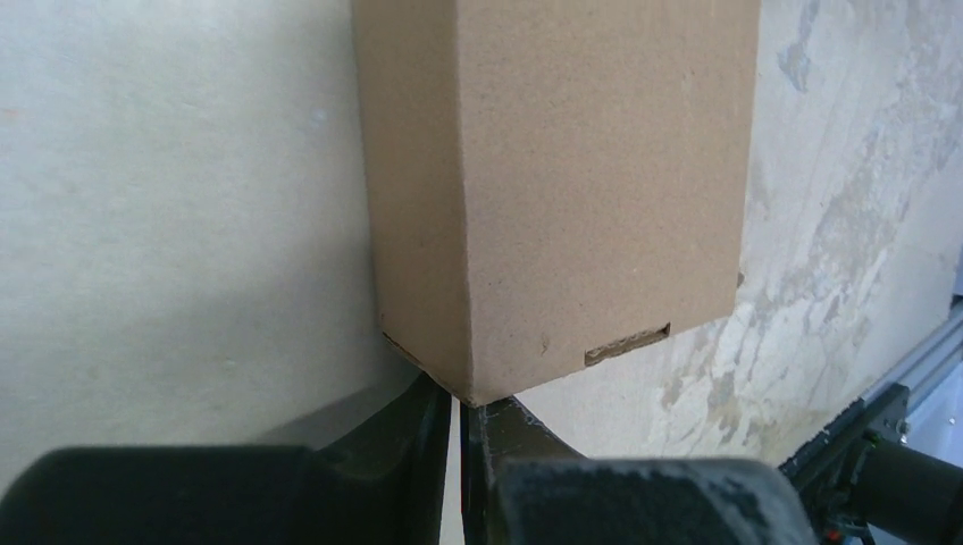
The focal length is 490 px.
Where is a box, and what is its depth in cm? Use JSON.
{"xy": [557, 112], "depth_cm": 9.4}
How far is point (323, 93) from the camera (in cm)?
11.7
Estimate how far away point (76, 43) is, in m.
0.091
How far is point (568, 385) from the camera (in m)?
0.187
